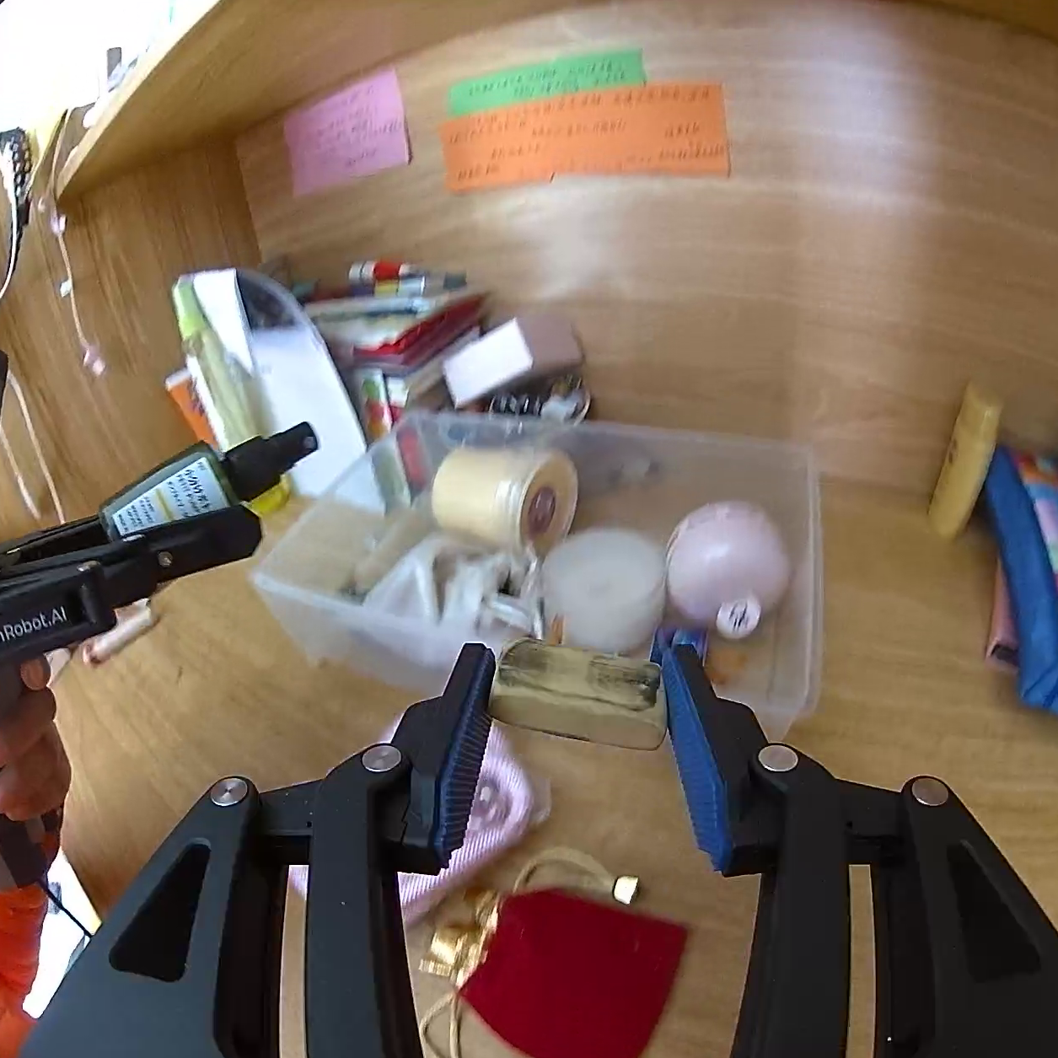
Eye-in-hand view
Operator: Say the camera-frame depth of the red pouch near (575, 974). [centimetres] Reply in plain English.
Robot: The red pouch near (575, 974) appears at a camera distance of 13.8 cm.
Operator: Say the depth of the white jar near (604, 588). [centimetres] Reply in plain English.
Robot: The white jar near (604, 588) appears at a camera distance of 25.3 cm.
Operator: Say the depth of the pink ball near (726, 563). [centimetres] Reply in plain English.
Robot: The pink ball near (726, 563) appears at a camera distance of 23.0 cm.
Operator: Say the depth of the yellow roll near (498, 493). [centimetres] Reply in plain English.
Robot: The yellow roll near (498, 493) appears at a camera distance of 27.1 cm.
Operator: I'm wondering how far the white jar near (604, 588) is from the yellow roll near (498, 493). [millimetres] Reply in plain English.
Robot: The distance of the yellow roll near (498, 493) from the white jar near (604, 588) is about 75 mm.
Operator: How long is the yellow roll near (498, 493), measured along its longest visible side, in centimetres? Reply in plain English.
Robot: Measured end to end, the yellow roll near (498, 493) is approximately 8.6 cm.
